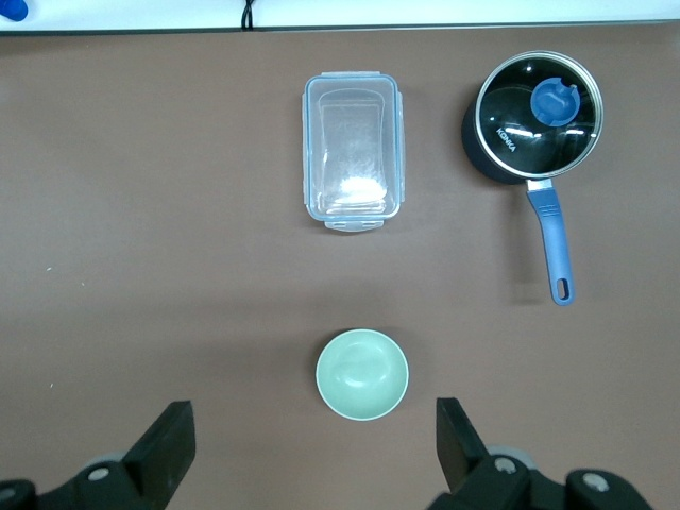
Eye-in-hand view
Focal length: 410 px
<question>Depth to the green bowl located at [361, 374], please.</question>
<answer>about 63.6 cm</answer>
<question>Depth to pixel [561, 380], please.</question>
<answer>about 63.9 cm</answer>
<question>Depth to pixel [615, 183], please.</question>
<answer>about 63.0 cm</answer>
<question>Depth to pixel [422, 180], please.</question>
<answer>about 63.5 cm</answer>
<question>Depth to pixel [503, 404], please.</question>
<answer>about 64.2 cm</answer>
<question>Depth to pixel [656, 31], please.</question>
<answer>about 62.5 cm</answer>
